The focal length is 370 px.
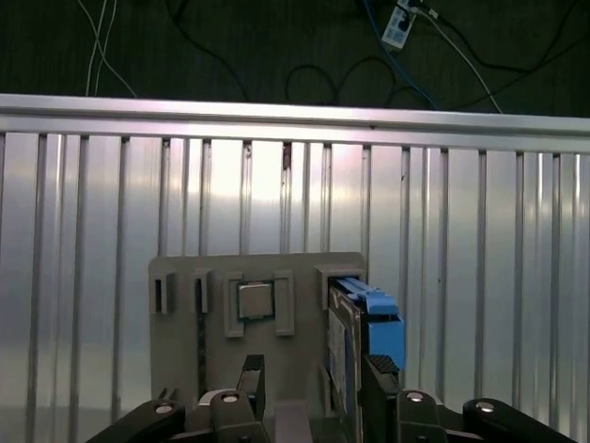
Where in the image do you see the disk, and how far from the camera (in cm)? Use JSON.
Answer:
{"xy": [369, 311], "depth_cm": 20.9}

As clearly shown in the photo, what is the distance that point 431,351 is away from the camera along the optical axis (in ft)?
1.221

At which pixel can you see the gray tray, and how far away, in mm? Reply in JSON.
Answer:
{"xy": [182, 325], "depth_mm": 351}

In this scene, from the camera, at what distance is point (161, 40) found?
1.209 m

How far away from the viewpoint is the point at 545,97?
1.276 m

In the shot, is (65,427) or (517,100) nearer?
(65,427)

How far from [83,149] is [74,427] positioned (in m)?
0.272

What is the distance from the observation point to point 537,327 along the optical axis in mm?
379

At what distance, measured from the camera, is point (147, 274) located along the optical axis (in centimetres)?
36.2

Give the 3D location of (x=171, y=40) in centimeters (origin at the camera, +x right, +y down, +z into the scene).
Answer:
(-40.3, -58.8, 121.0)

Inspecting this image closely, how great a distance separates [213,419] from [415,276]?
1.028ft

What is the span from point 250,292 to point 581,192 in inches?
13.97

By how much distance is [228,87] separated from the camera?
121.2 centimetres

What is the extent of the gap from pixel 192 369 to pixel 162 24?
1211 mm

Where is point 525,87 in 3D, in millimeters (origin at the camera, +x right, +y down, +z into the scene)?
(789, -460, 1274)

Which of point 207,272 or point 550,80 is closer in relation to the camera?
point 207,272

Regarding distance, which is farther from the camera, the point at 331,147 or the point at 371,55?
the point at 371,55

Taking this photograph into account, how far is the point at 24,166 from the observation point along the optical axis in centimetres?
36.0

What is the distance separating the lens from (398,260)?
0.374 metres
